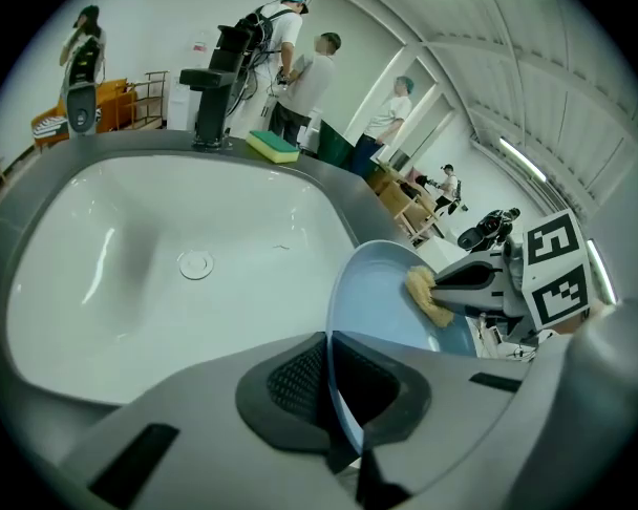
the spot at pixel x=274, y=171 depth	263 mm.
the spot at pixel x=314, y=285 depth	289 mm.
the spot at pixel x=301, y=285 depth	287 mm.
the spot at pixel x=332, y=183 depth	318 mm.
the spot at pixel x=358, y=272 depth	164 mm.
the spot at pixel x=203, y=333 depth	194 mm.
